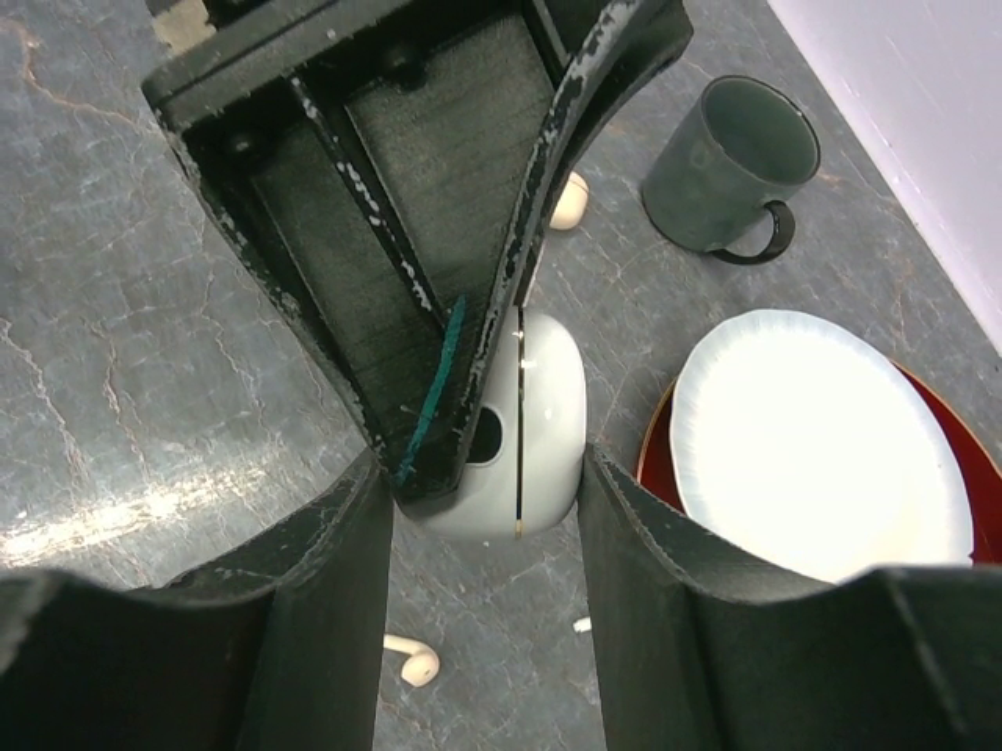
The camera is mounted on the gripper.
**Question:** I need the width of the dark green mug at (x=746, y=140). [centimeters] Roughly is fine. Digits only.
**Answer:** 8

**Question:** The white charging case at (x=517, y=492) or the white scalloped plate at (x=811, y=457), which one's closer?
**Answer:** white charging case

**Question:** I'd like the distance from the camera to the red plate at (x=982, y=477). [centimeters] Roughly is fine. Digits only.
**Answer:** 42

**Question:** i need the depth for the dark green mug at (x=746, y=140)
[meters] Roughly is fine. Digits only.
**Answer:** 0.44

